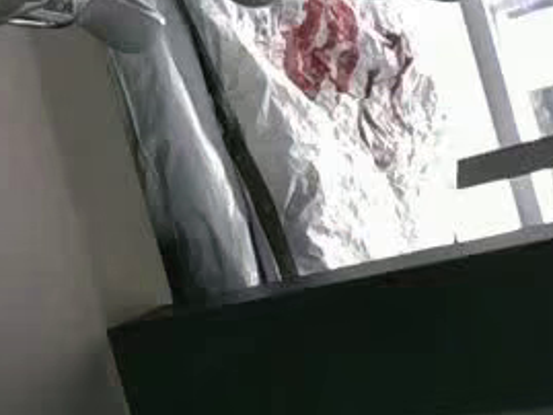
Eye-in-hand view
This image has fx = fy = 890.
The 3D distance between the spot at pixel (262,362) and the spot at pixel (475,313) comes to 69 millimetres.
The 3D distance between the spot at pixel (309,372) and the spot at pixel (471,286) comes to 57 millimetres.
The 3D distance between the spot at pixel (165,144) and the spot at pixel (508,381) comes to 160 millimetres.
The spot at pixel (309,372) sits 261 millimetres from the camera.
Looking at the spot at pixel (508,381) and the spot at pixel (262,362), the camera sits closer to the spot at pixel (508,381).
In camera coordinates, the spot at pixel (471,286) has a depth of 234 millimetres.
In camera coordinates, the spot at pixel (475,313) has a depth of 234 millimetres.
The scene depth at the spot at pixel (469,327) is 235 millimetres.
